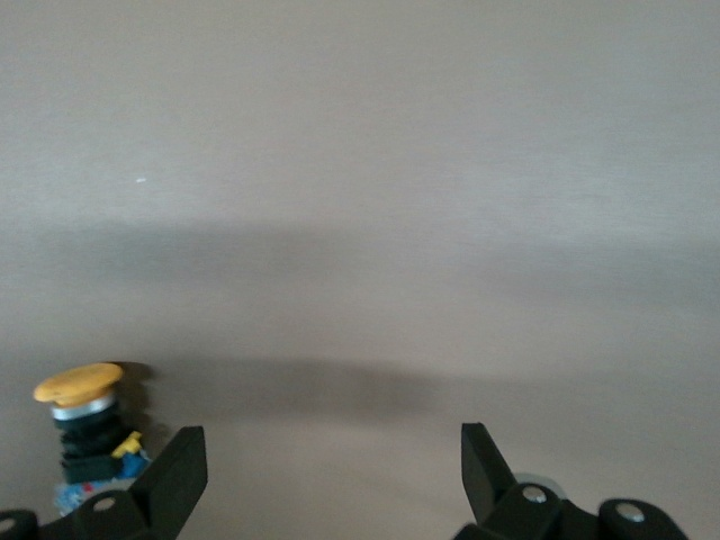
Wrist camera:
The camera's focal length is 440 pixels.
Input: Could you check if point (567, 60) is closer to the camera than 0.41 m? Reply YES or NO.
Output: YES.
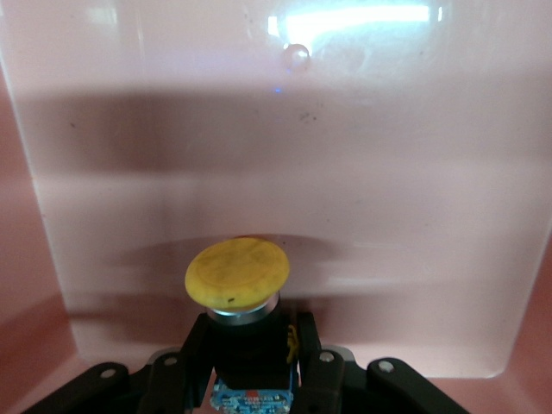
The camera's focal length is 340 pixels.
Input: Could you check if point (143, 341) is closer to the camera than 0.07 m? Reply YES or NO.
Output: NO.
